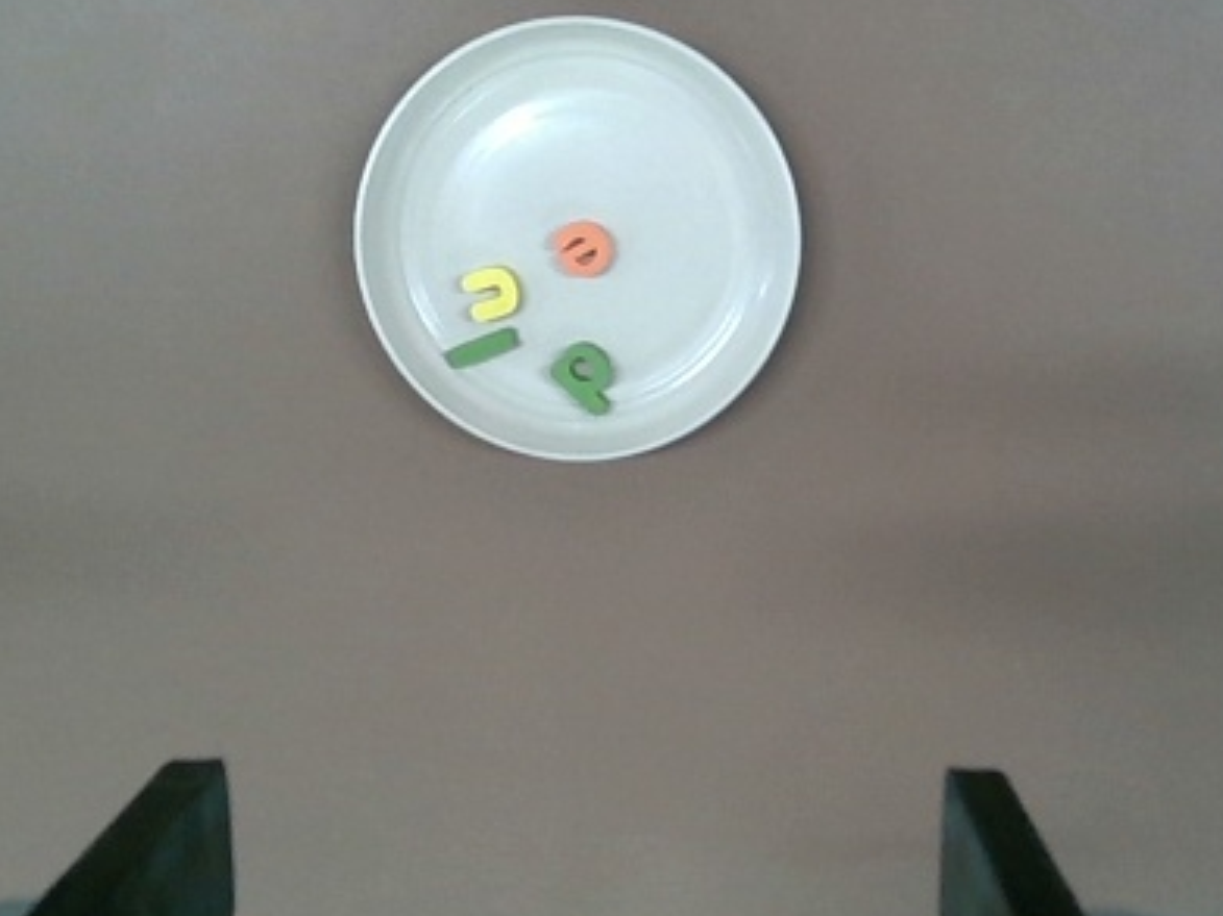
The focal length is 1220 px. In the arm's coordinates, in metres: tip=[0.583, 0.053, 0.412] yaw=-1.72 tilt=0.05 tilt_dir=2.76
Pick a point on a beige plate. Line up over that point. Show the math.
Beige plate: at (580, 117)
Spot straight below the gripper: (655, 337)
Gap right in the picture ≈ -0.033 m
Gap up in the picture ≈ 0.102 m
Picture right, in the arm's axes = (cos(yaw), sin(yaw)) = (cos(-1.72), sin(-1.72)) = (-0.149, -0.989)
Picture up, in the arm's axes = (-sin(yaw), cos(yaw)) = (0.989, -0.149)
Move = gap right × picture right + gap up × picture up = -0.033 × (-0.149, -0.989) + 0.102 × (0.989, -0.149) = (0.106, 0.017) m
New position = tip + move = (0.583, 0.053) + (0.106, 0.017) = (0.689, 0.070) m
Distance to move = √(0.106² + 0.017²) = 0.107 m
Lined up before the move (within 0.02 m)? 0.107 ≥ 0.02, so no
